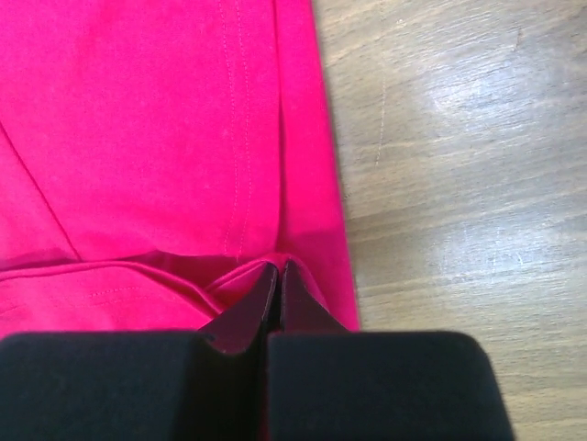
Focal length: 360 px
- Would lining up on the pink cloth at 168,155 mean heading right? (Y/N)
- N.
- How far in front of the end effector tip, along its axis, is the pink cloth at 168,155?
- Roughly 5.6 centimeters ahead of the tips.
